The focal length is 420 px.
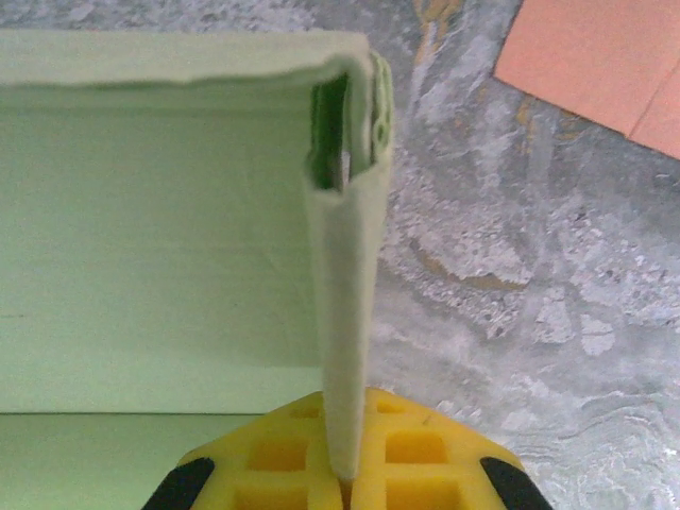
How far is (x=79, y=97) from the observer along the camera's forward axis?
8.0 centimetres

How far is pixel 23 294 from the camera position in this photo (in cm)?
9.7

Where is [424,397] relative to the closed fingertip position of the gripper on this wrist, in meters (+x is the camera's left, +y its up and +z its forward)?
(-0.026, -0.012, 0.043)

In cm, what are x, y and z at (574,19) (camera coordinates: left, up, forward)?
(-5.9, 6.0, 10.5)

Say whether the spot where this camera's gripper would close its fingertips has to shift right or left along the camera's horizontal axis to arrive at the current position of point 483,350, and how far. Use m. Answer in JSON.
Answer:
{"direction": "right", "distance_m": 0.045}

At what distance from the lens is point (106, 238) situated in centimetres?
9.2

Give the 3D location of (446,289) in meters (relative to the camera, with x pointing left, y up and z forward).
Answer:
(-0.032, -0.010, 0.126)

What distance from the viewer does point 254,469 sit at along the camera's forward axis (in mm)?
66

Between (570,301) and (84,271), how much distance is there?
0.14 metres

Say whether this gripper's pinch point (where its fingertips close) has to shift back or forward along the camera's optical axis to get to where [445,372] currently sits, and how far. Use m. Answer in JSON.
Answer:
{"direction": "forward", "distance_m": 0.041}

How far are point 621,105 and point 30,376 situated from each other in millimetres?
175

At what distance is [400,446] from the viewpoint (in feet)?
0.23

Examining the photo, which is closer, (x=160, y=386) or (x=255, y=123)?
(x=255, y=123)

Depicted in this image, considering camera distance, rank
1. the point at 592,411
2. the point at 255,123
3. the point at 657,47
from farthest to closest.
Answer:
the point at 592,411, the point at 657,47, the point at 255,123

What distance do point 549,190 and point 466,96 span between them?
0.123 ft

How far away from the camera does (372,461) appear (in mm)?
63

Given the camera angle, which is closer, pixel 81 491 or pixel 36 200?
pixel 36 200

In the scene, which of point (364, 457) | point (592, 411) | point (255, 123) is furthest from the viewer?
point (592, 411)

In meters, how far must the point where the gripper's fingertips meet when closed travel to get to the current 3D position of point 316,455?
0.03

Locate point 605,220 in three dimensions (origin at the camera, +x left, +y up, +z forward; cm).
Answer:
(-8.0, 1.1, 12.4)

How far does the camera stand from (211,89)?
0.08 meters

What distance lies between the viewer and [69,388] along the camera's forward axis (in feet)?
0.36

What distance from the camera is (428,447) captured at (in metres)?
0.07

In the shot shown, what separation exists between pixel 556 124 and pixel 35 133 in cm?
12.6

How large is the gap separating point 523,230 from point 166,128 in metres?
0.10

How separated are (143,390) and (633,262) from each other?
15.1cm
